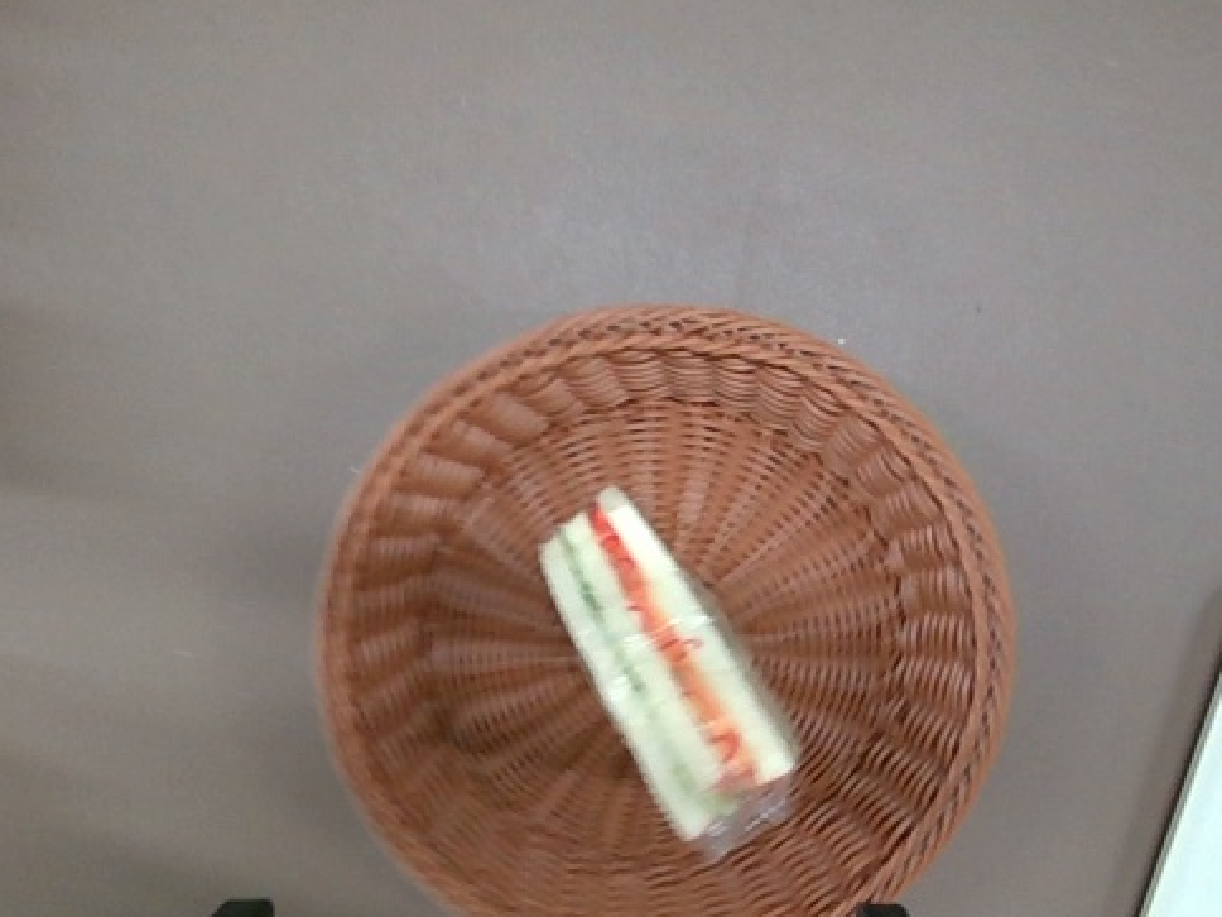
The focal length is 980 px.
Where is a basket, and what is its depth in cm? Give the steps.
Position in the image: (799, 488)
Edges: (319, 642), (1011, 642)
Size in the image = 1011 − 319 = 692 px
True size ≈ 28.9 cm
Distance from the camera = focal length × true size ÷ size in the image = 980 × 28.9 ÷ 692 = 40.9 cm
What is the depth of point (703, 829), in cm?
34.4
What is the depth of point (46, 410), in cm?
45.2
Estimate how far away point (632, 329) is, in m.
0.383
